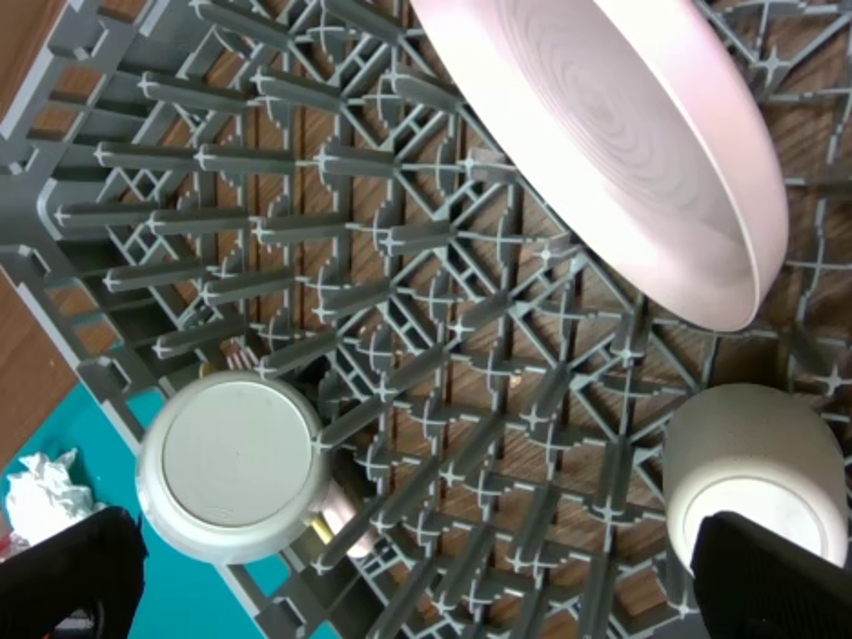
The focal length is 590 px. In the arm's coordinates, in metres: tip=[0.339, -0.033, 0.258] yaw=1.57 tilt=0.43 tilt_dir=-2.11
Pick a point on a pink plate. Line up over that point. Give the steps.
Pink plate: pixel (601, 84)
Where the gripper would land: (591, 297)
Offset right in the image ≈ 0.002 m
Offset up in the image ≈ 0.106 m
Image right, in the arm's axes = (cos(yaw), sin(yaw)) = (cos(1.57), sin(1.57)) = (0.001, 1.000)
Image up, in the arm's axes = (-sin(yaw), cos(yaw)) = (-1.000, 0.001)
Move = offset right · image right + offset up · image up = 0.002 · (0.001, 1.000) + 0.106 · (-1.000, 0.001) = (-0.106, 0.002) m
New position = tip + move = (0.339, -0.033) + (-0.106, 0.002) = (0.233, -0.031) m
Length of the move = √((-0.106)² + 0.002²) = 0.106 m
Lined up already (within 0.02 m)? 0.106 ≥ 0.02, so no
